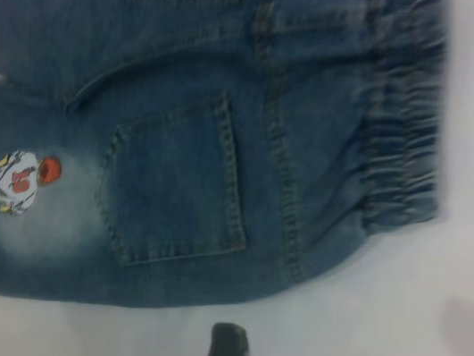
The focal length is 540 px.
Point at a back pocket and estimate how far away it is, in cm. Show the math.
Position in the image: (167, 199)
Edges: (157, 116), (176, 258)
Span in pixels = sqrt((176 - 157)**2 + (258 - 116)**2) = 143 px
Physical span ~ 11.0 cm
Depth = focal length * physical span / span in pixels = 540 * 11.0 / 143 = 41.5 cm
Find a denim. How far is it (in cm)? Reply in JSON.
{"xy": [237, 138], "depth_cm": 37.8}
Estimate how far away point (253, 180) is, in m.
0.369
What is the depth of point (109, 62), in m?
0.437
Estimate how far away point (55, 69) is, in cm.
47.2
